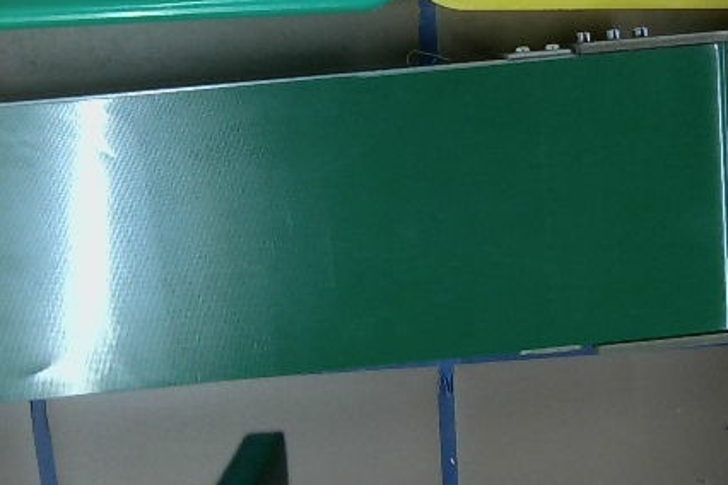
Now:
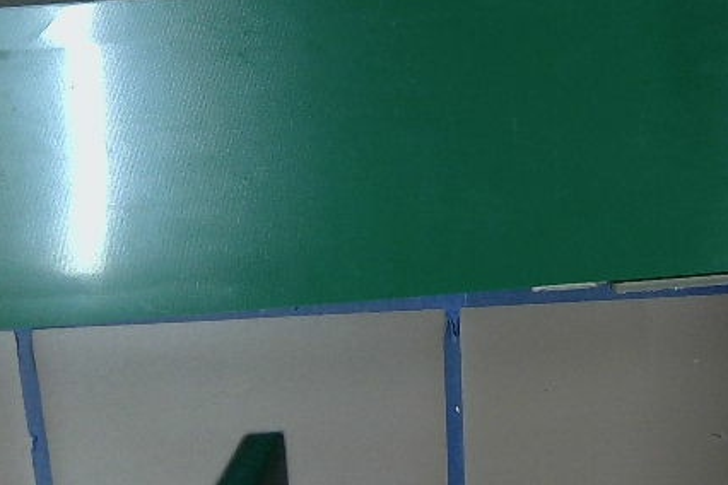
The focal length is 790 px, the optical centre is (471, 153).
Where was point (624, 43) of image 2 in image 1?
[601, 124]
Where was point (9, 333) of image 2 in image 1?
[23, 403]
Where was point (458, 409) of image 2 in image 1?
[453, 462]
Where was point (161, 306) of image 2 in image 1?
[171, 377]
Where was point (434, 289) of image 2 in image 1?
[428, 356]
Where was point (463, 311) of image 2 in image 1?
[457, 369]
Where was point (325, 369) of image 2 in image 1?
[326, 427]
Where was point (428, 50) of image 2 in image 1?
[419, 134]
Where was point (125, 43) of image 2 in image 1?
[136, 133]
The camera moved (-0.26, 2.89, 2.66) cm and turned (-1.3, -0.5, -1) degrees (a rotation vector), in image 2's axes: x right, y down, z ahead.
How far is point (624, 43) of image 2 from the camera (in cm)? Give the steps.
Match in image 1: (601, 124)
Lens distortion: small
Corrected for the turn = (601, 124) rotated by (1.3, 0.5, 1) degrees = (609, 108)
Parallax in y = 108 - 43 = 65 px
Pixels from centre = 108 - 153 = -45 px
Depth = (focal length * move down - pixels from centre * move ahead) / parallax = (790 * 2.89 - (-45) * 2.66) / 65 = (2283.1 - (-119.7)) / 65 = 2402.8 / 65 = 37.0 cm
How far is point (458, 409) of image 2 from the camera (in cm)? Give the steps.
Match in image 1: (453, 462)
Lens distortion: small
Corrected for the turn = (453, 462) rotated by (1.3, 0.5, 1) degrees = (455, 441)
Parallax in y = 441 - 409 = 32 px
Pixels from centre = 441 - 153 = 288 px
Depth = (focal length * move down - pixels from centre * move ahead) / parallax = (790 * 2.89 - 288 * 2.66) / 32 = (2283.1 - 766.08) / 32 = 1517.02 / 32 = 47.4 cm
